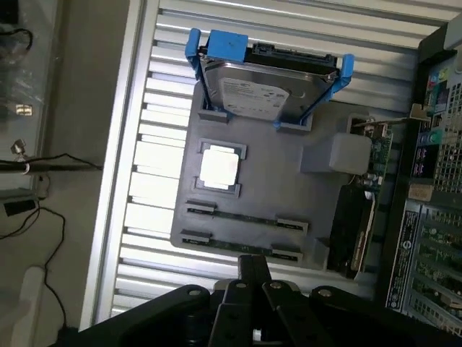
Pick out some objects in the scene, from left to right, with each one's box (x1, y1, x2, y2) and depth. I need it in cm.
- gray plastic block: [198, 109, 229, 124]; 31.6 cm
- gray plastic block: [277, 114, 315, 135]; 31.5 cm
- gray plastic block: [300, 133, 372, 175]; 21.0 cm
- gray plastic block: [312, 237, 330, 270]; 32.8 cm
- green circuit board: [356, 125, 393, 259]; 27.5 cm

